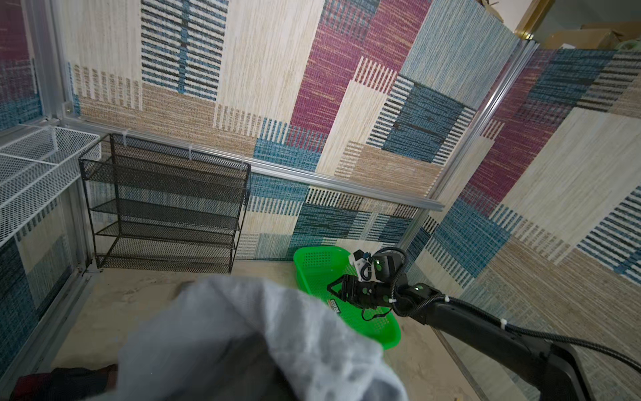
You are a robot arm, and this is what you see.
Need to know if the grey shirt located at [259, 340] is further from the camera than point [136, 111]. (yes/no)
no
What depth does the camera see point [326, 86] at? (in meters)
Roughly 0.621m from the viewpoint.
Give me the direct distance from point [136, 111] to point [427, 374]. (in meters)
Approximately 1.084m.
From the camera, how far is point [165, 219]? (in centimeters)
Somewhere near 67.3cm.
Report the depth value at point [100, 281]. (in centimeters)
Roughly 61.9cm.
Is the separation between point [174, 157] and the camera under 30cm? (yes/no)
no
